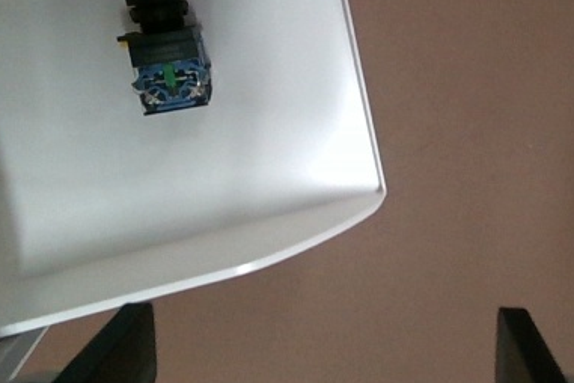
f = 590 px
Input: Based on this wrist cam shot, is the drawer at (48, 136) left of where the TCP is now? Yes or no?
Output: yes
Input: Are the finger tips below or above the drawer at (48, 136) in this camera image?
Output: below
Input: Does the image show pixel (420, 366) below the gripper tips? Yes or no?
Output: yes
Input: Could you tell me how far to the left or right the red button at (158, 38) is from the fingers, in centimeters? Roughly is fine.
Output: left 10 centimeters
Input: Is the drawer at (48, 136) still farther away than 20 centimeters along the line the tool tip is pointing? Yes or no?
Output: no
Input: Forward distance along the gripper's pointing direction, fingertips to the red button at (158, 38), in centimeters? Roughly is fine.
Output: 15 centimeters
